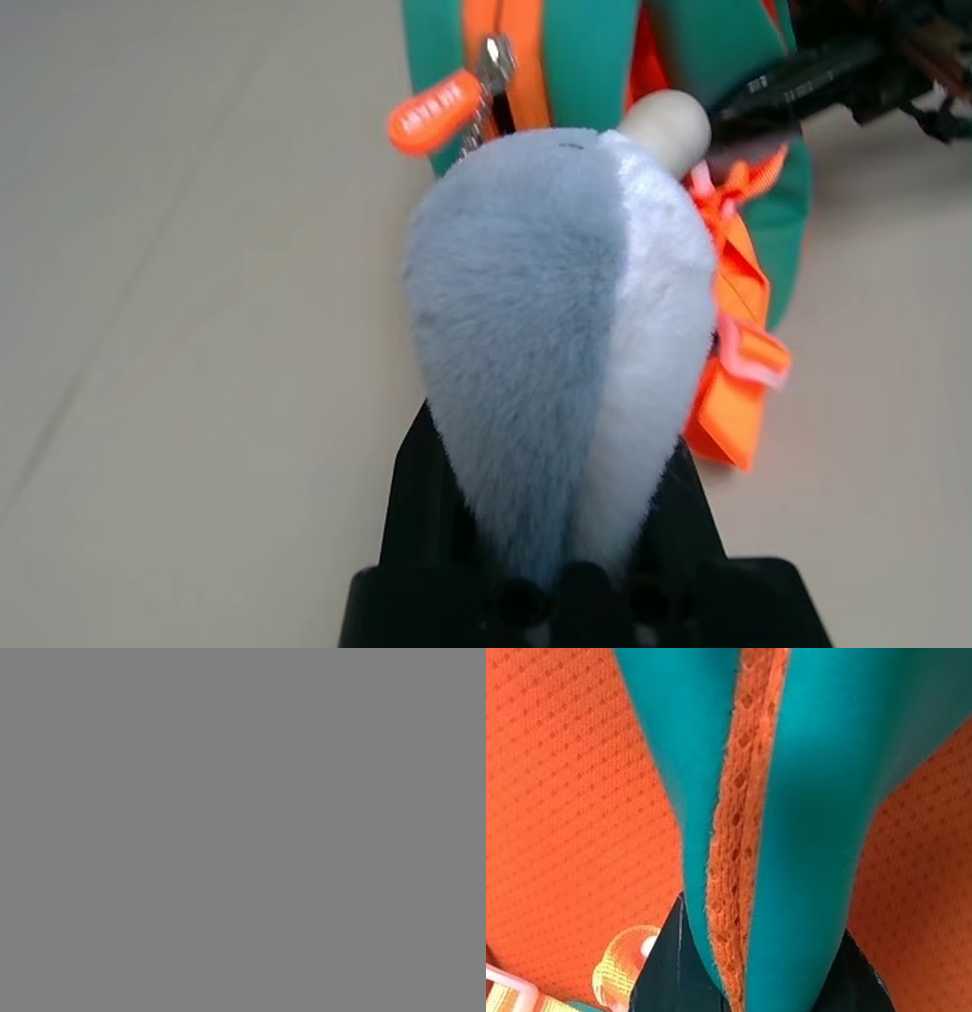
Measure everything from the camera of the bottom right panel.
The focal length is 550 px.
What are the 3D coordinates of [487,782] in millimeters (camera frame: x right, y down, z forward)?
(-59, -12, 130)

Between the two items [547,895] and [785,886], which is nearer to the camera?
[785,886]

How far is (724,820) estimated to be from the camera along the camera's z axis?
72 millimetres

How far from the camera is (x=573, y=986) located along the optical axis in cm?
15.2

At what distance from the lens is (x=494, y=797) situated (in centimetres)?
13.2

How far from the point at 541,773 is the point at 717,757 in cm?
6.9

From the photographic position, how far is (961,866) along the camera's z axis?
0.112 m

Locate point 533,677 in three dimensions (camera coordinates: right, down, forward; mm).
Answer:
(-42, -33, 117)

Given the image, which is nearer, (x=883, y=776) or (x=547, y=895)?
(x=883, y=776)

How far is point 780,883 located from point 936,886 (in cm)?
5.5

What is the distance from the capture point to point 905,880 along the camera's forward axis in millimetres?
115

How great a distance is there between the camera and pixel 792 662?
6.3 centimetres

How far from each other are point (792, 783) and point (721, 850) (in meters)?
0.014

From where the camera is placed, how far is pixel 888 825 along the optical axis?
110mm

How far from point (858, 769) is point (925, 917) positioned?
0.062 meters

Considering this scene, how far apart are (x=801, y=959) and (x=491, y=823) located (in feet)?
0.307

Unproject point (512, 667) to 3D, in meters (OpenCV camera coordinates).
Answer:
(-0.047, -0.035, 0.117)

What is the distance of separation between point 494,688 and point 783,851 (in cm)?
8.3

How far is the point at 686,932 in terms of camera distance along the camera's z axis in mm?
96

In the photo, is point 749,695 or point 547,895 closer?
point 749,695

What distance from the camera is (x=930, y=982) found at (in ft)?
0.404
